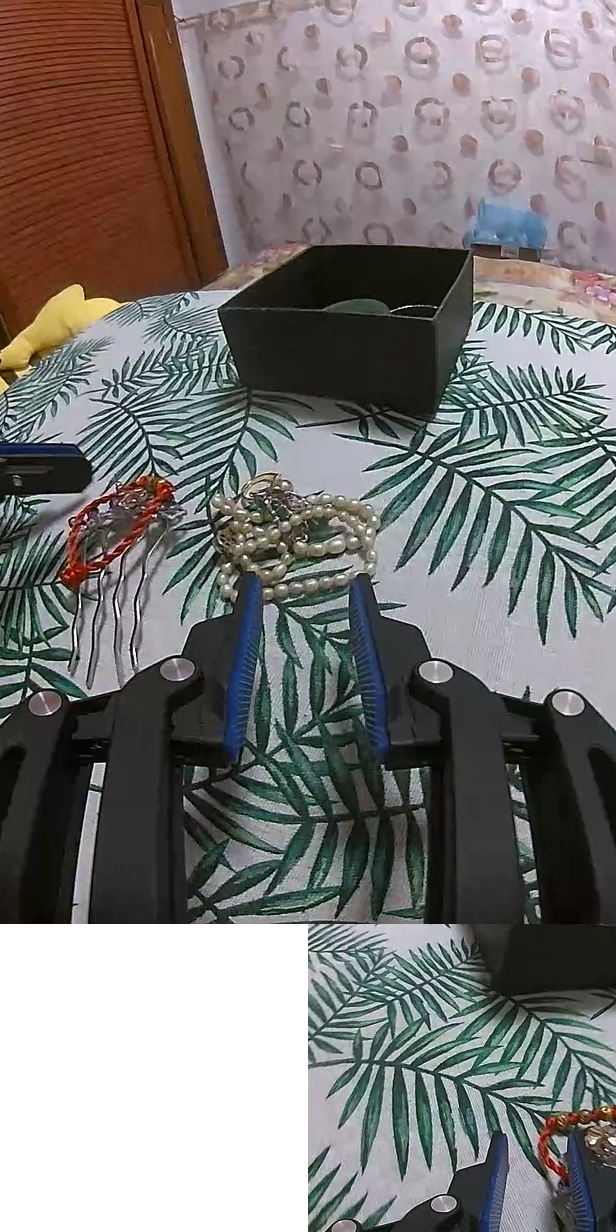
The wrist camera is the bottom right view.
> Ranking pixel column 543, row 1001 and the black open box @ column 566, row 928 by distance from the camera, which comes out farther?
Pixel column 543, row 1001 is deeper.
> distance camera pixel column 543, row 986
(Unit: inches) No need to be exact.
I'd say 8 in.
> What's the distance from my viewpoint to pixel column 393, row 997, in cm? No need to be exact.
About 20 cm from the camera.
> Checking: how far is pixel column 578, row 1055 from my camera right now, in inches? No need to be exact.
7 in or so.
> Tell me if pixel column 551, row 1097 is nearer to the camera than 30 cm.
yes
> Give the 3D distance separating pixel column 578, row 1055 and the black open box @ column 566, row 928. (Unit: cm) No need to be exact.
Best guess: 8 cm.
